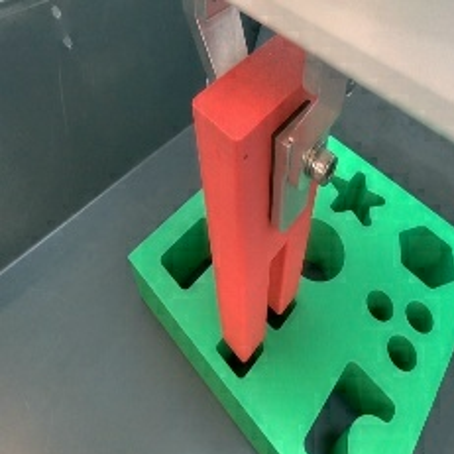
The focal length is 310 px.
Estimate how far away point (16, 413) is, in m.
0.242
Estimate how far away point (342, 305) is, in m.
0.245
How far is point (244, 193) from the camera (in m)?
0.118
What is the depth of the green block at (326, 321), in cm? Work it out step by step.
Actual size ≈ 24.4 cm
Endpoints: (222, 402), (451, 226)
Size in the image = √((451 - 222)² + (402 - 226)²) = 289 px
Distance from the camera = focal length · actual size / size in the image = 310 · 24.4 / 289 = 26.2 cm
